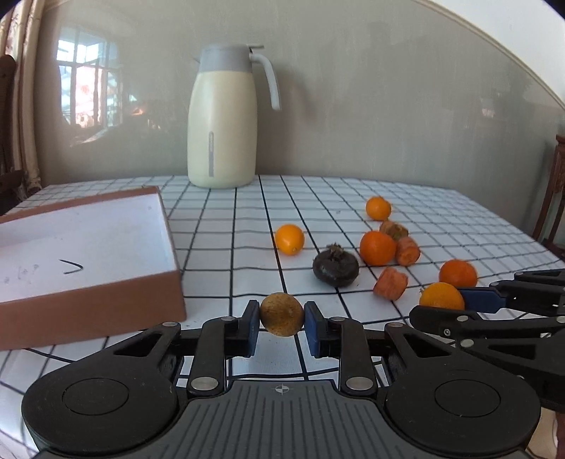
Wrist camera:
The nearer to the camera, of the spot at (226, 269) and the spot at (265, 179), is the spot at (226, 269).
The real-world distance between the spot at (226, 269) and the spot at (137, 104) is approximately 19.9 in.
The distance between the lens and the spot at (137, 104) is 19.2 in.
Of the spot at (384, 304) and the spot at (106, 74), the lower depth value goes to the spot at (384, 304).
Looking through the camera, the spot at (278, 122) is about 22.0 in away.
The spot at (284, 100) is at a depth of 21.1 in.
